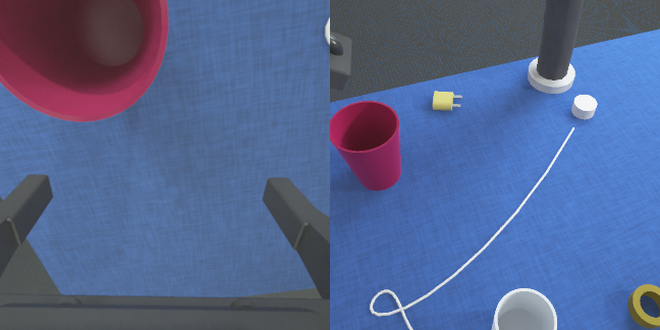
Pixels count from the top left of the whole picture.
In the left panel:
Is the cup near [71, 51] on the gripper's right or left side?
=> left
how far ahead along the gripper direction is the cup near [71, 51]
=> 4.7 inches
